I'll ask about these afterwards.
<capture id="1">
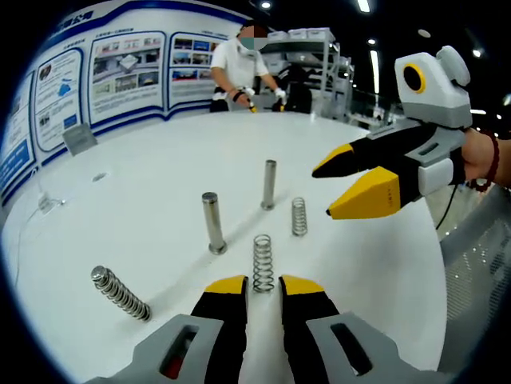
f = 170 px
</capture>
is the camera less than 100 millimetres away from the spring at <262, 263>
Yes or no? no
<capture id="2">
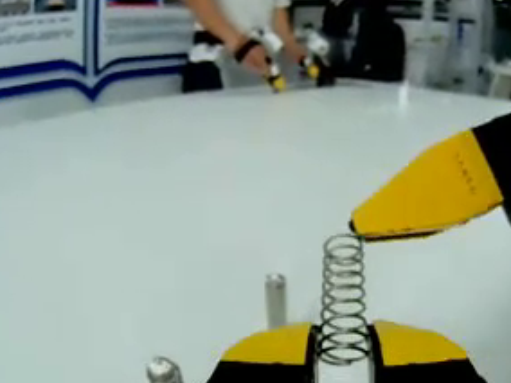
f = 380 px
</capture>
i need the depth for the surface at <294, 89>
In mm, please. 1370 millimetres
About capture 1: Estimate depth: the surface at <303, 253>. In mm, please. 149 millimetres
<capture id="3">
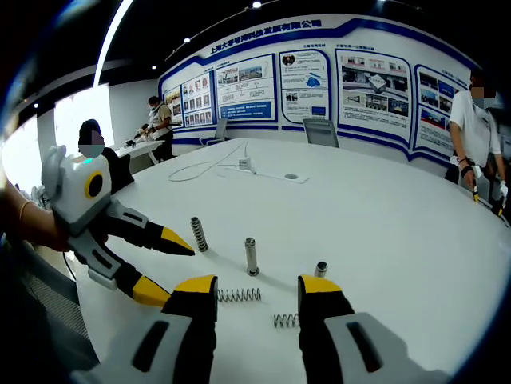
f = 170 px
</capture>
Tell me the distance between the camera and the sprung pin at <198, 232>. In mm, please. 234 millimetres
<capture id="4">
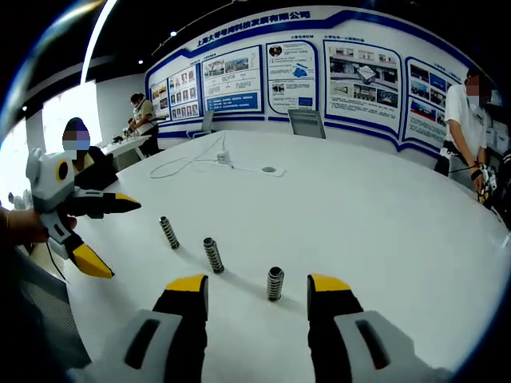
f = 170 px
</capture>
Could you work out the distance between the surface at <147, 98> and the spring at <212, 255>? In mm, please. 5206 millimetres
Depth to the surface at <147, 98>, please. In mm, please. 3296 millimetres
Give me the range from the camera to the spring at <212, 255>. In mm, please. 187 millimetres
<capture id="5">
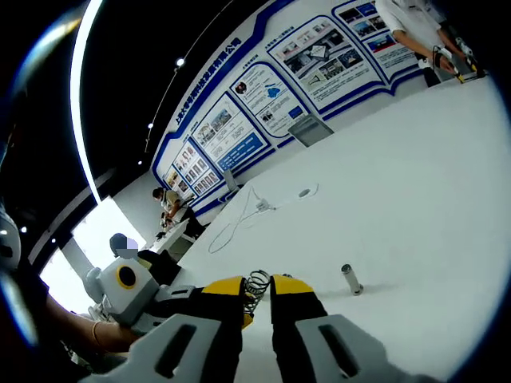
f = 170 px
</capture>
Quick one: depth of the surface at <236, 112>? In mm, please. 2250 millimetres
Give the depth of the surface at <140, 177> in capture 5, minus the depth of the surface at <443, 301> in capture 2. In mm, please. 3834 millimetres
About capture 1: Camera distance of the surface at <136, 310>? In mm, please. 72 millimetres
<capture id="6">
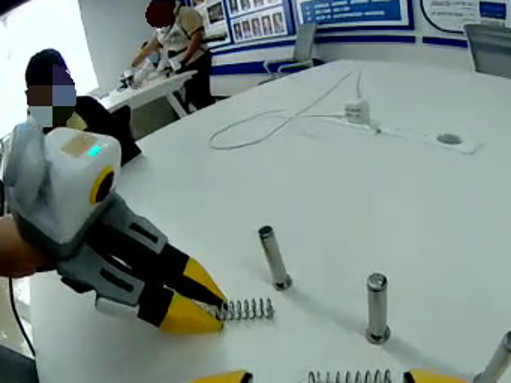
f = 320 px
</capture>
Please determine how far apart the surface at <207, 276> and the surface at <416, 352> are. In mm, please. 170 millimetres
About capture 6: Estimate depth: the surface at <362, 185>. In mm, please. 354 millimetres
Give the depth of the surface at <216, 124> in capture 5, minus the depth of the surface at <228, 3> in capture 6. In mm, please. -851 millimetres
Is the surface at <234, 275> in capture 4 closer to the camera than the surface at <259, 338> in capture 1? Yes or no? no
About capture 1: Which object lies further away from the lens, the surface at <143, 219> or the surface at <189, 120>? the surface at <189, 120>
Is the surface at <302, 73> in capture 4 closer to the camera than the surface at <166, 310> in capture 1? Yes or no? no
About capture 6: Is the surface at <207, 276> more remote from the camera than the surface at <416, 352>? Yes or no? yes
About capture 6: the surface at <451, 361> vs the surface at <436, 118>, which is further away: the surface at <436, 118>
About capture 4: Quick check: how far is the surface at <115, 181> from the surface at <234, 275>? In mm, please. 680 millimetres
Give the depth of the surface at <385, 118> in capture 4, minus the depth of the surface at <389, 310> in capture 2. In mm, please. 1123 millimetres
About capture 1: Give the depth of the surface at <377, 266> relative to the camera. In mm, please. 130 millimetres
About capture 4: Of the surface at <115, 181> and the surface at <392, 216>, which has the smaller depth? the surface at <392, 216>
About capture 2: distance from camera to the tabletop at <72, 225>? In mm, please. 390 millimetres
